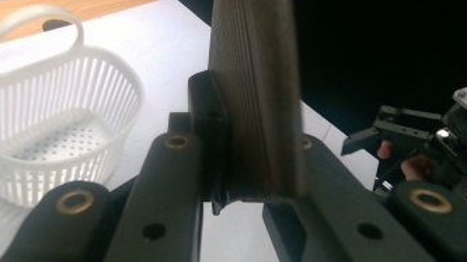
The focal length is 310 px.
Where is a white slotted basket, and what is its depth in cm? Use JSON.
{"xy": [48, 114], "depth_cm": 30.3}
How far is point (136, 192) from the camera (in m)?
0.065
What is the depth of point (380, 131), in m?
0.319
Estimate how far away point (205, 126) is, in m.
0.090
